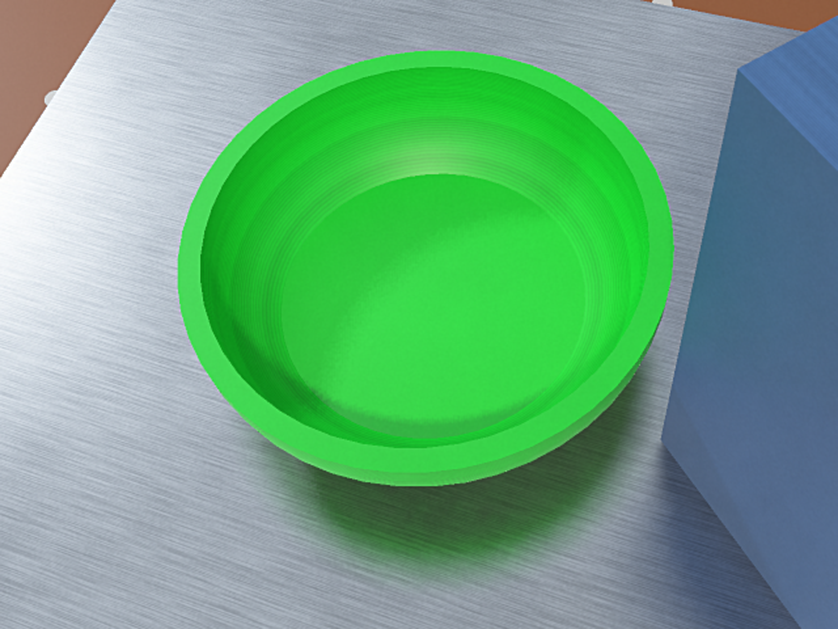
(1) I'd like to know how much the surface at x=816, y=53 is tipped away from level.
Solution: about 0 deg
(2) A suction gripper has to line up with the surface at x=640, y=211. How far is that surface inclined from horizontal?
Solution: about 83 deg
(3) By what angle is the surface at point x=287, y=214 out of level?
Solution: about 47 deg
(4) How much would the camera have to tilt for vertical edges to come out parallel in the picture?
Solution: about 60 deg
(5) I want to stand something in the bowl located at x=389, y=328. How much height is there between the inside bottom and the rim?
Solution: about 0.024m
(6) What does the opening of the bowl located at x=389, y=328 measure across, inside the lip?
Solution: about 0.095m
